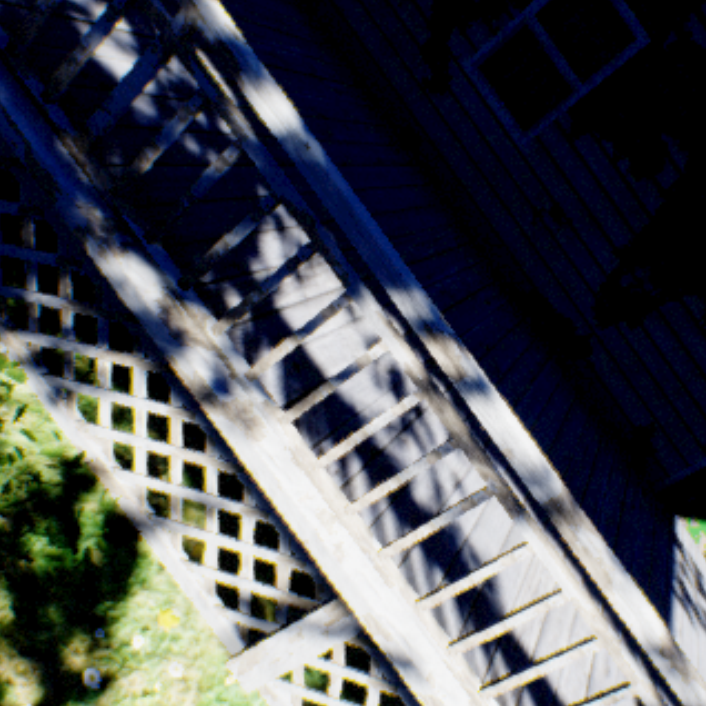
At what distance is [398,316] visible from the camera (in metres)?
5.26

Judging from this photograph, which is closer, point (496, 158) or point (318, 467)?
point (318, 467)

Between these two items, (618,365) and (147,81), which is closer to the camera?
(147,81)

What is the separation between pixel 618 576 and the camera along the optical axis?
2.82 meters

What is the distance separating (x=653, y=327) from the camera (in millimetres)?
7146

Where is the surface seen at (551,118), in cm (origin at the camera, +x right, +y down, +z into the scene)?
(207, -240, 711)

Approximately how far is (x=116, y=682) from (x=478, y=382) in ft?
7.11

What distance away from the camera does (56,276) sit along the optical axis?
4.59 meters

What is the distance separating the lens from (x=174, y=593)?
3.88m

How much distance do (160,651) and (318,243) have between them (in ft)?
7.11

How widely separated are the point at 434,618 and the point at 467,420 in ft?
6.43

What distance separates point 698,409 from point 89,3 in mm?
6418

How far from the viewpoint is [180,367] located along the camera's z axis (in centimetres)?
333

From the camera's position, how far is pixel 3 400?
3.87 meters

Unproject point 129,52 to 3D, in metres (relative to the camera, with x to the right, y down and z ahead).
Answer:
(-1.30, -1.82, 4.61)

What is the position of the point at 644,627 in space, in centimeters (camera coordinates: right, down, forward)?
(125, 117, 284)

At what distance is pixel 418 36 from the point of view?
7.53 meters

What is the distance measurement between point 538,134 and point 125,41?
420 cm

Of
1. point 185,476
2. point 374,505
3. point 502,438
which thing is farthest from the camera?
point 185,476

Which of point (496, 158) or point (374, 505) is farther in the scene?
point (496, 158)

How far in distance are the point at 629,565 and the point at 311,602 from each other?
347 centimetres

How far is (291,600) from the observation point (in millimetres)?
3651

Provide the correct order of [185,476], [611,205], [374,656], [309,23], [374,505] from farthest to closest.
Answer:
1. [309,23]
2. [611,205]
3. [185,476]
4. [374,505]
5. [374,656]
